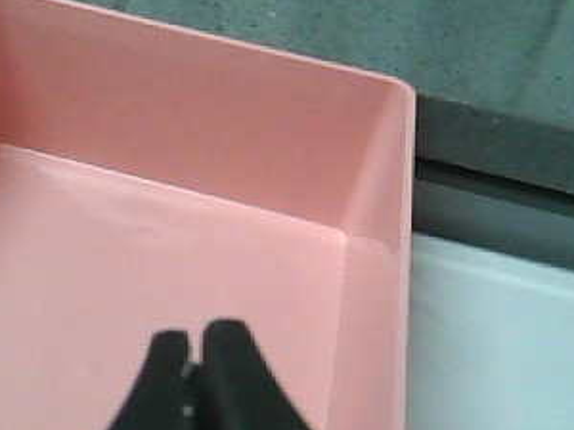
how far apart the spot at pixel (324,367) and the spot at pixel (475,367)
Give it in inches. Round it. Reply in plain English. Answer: Close to 3 inches.
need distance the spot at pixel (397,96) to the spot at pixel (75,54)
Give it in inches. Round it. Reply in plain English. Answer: Approximately 7 inches.
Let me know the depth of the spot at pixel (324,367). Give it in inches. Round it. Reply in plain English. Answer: About 18 inches.
